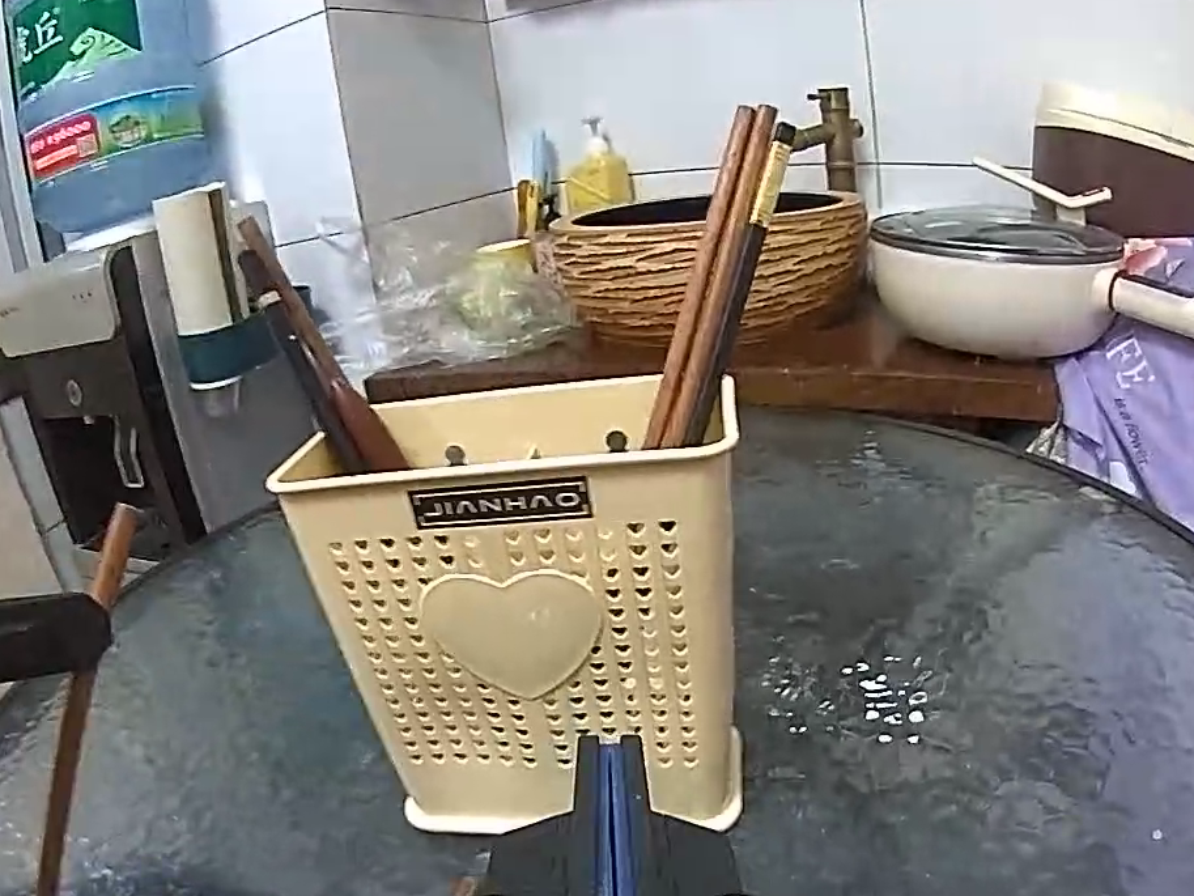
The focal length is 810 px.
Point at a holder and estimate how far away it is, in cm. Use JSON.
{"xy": [525, 594], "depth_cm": 24.2}
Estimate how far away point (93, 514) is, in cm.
102.7
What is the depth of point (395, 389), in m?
0.959
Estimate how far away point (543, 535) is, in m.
0.233
